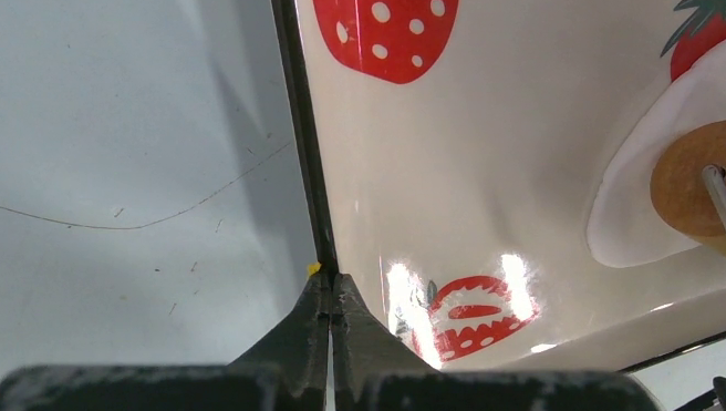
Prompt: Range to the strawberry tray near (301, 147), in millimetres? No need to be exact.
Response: approx. 139 millimeters

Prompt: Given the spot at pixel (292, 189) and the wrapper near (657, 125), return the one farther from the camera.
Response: the wrapper near (657, 125)

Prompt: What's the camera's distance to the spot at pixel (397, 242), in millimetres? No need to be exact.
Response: approx. 167 millimeters

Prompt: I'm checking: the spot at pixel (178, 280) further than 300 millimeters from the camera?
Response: no

